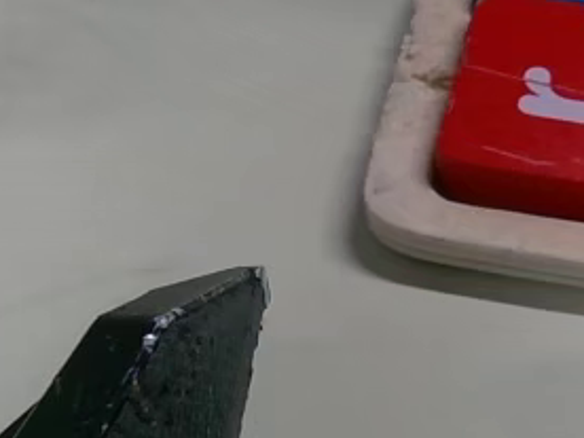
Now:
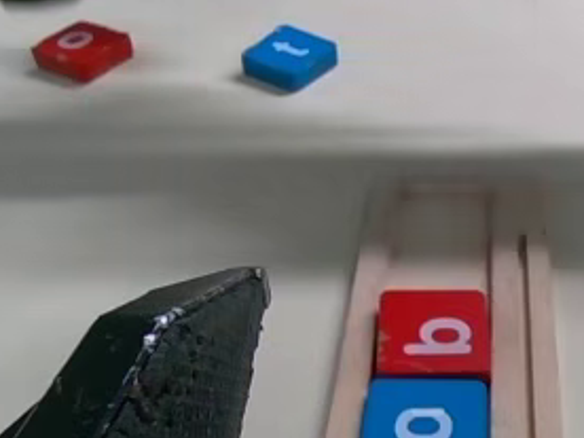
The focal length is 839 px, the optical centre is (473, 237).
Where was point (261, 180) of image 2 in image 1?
out of view
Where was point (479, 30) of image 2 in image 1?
out of view
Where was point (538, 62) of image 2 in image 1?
out of view
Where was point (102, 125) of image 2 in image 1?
out of view
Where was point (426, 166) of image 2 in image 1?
out of view
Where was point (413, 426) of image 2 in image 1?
out of view
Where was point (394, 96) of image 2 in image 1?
out of view
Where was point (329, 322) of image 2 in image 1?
out of view
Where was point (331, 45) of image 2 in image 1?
out of view
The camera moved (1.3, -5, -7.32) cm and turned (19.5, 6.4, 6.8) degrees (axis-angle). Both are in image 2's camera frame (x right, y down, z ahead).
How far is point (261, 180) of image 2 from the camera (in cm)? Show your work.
In image 1: out of view, so can't triangulate
Estimated depth ≈ 30.2 cm
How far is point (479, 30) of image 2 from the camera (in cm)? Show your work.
In image 1: out of view, so can't triangulate
Estimated depth ≈ 40.1 cm
